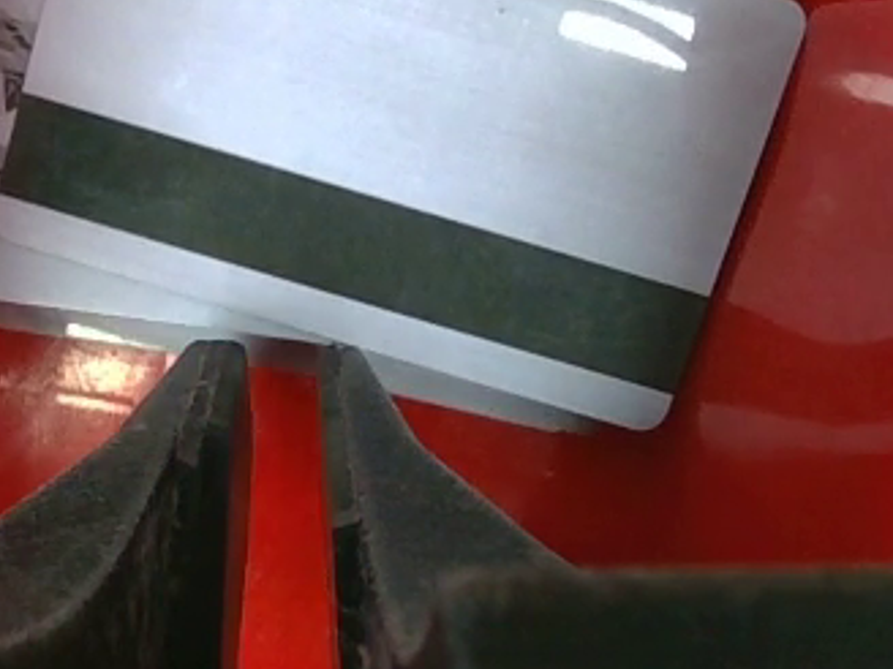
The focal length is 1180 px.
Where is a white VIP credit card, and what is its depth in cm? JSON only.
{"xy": [390, 126], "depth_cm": 13.9}
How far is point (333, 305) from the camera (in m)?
0.14
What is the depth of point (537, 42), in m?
0.14
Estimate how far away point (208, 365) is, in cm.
13.3
